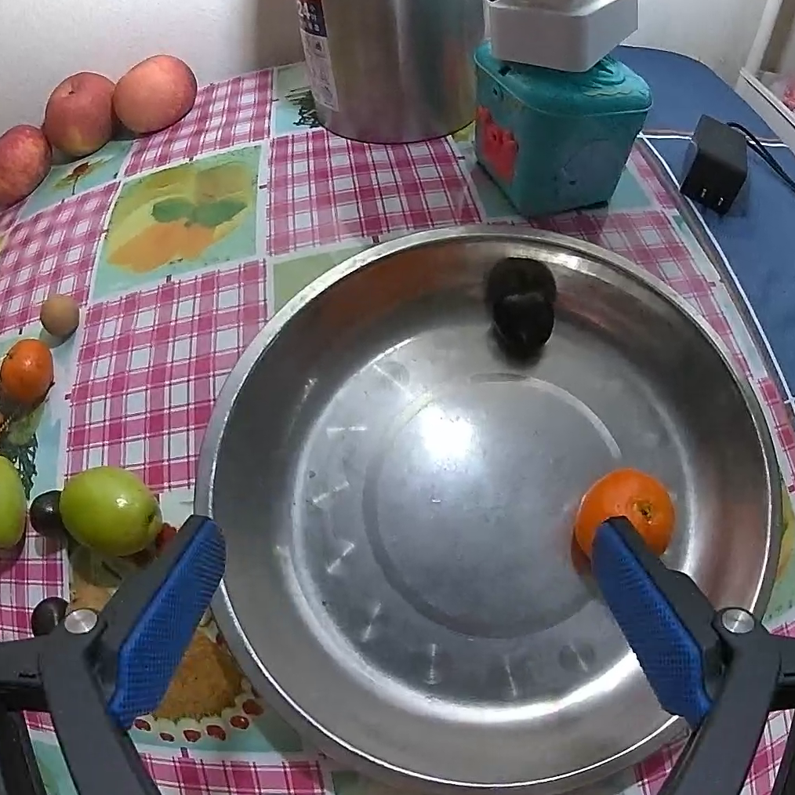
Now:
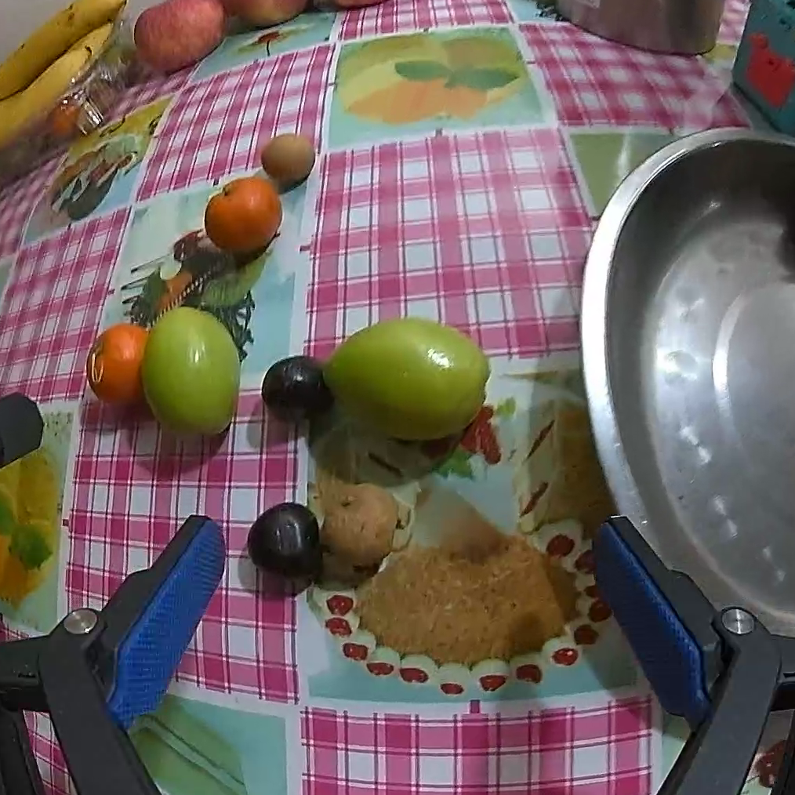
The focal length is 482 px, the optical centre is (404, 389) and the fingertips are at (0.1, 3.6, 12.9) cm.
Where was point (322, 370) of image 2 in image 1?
[59, 505]
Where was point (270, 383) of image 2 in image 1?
[34, 512]
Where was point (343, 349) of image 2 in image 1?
[64, 491]
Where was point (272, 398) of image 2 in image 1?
[37, 523]
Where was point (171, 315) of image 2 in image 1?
out of view
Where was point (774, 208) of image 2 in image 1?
[468, 304]
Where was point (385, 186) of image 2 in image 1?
[123, 337]
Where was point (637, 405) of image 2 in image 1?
[271, 529]
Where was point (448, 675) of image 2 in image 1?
[162, 726]
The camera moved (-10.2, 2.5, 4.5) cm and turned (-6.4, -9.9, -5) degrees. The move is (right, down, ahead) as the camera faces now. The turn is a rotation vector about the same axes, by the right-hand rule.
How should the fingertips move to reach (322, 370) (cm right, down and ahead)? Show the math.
Same point in image 1: (59, 505)
Lens distortion: too large to triangulate
Estimated depth ~ 16.4 cm
Right of the camera = (x - centre x) * depth / focal length = (322 - 404) * 16.4 / 482 = -2.8 cm
Down from the camera = (y - centre y) * depth / focal length = (370 - 389) * 16.4 / 482 = -0.6 cm
Offset = (right, down, depth) - fingertips = (-2.8, -0.6, 16.4) - (0.1, 3.6, 12.9) = (-2.9, -4.2, 3.5) cm
Between the fingers? no
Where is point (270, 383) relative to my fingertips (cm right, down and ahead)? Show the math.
Same point in image 1: (34, 512)
Lens distortion: too large to triangulate
Estimated depth ~ 16.3 cm
Right of the camera ~ -4.7 cm
Down from the camera ~ -0.2 cm
Offset = (right, down, depth) - fingertips = (-4.7, -0.2, 16.3) - (0.1, 3.6, 12.9) = (-4.8, -3.8, 3.4) cm
Between the fingers? no
